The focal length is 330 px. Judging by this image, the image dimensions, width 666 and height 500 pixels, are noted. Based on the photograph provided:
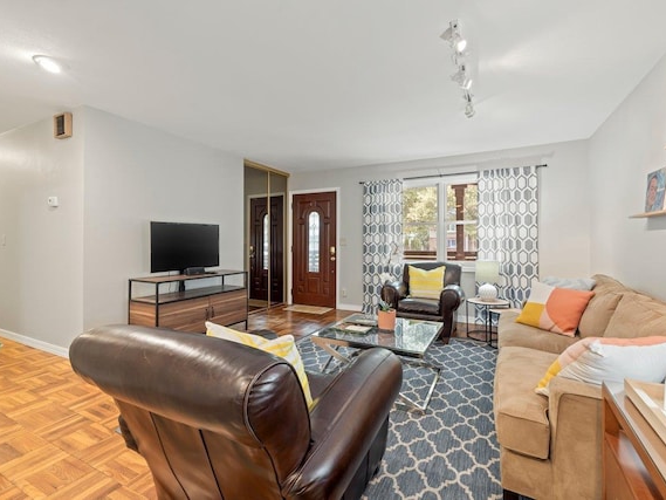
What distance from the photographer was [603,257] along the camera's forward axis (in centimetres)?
351

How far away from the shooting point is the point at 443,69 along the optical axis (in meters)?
2.44

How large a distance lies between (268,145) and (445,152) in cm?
240

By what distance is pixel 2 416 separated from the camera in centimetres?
225

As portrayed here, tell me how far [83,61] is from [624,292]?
4175 mm

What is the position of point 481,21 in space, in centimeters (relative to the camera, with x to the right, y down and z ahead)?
(85, -130, 191)

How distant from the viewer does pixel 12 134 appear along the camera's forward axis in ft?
12.5

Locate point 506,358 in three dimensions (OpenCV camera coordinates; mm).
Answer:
(1086, 683, 2098)

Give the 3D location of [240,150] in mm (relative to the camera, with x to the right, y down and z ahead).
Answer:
(-1274, -1369, 4607)

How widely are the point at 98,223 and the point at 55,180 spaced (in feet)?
2.25

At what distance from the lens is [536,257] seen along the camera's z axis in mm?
4219

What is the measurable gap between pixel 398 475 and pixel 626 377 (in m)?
1.10

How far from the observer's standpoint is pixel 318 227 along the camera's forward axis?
5.81 metres

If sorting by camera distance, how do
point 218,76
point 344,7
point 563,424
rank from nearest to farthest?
point 563,424, point 344,7, point 218,76

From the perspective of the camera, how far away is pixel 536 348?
2.47 metres

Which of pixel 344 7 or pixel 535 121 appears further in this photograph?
pixel 535 121

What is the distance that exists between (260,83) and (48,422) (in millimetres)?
2801

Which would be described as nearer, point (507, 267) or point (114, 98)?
point (114, 98)

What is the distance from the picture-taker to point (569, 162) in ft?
13.5

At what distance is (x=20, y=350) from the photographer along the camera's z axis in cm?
349

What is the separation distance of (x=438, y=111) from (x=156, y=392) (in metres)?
3.25

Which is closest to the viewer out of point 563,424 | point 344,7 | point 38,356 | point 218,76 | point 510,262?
point 563,424

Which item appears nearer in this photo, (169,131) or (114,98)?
(114,98)
